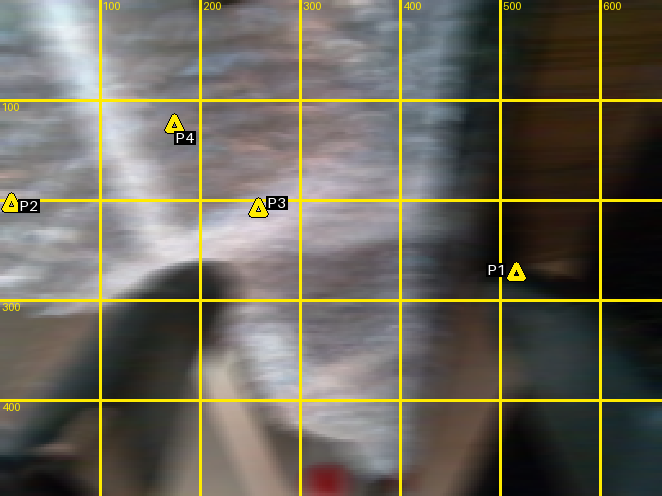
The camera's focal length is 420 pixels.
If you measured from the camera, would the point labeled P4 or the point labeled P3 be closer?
the point labeled P4
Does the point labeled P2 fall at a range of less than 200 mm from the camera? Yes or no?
yes
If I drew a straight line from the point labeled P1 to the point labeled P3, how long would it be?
64 mm
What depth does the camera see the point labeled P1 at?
82 mm
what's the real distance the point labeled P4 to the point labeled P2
41 mm
